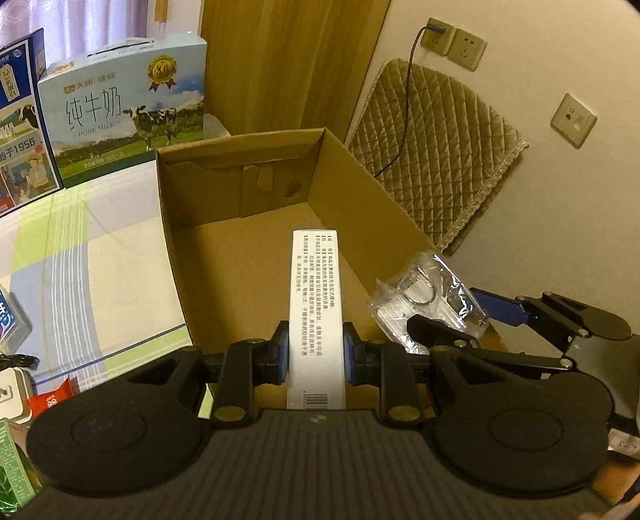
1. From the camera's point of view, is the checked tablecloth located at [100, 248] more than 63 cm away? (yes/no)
No
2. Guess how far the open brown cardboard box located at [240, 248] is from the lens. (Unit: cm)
37.5 cm.
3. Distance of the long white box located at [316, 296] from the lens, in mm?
Maybe 145 mm.
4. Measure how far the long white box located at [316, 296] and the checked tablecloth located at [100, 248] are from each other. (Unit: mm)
Estimated: 341 mm.
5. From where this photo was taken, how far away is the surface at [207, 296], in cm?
32.2 cm or so.
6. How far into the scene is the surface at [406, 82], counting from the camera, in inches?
Looks like 24.5 in.
